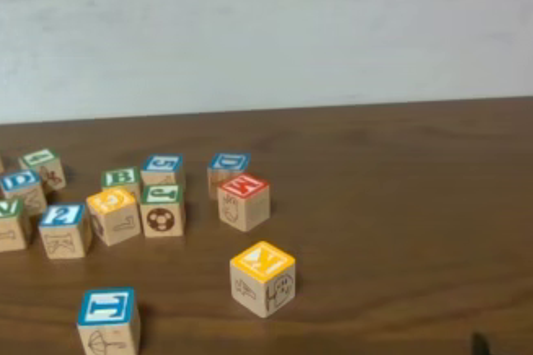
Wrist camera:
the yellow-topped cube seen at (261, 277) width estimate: 0.041 metres
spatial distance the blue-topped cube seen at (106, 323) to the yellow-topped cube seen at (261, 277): 0.094 metres
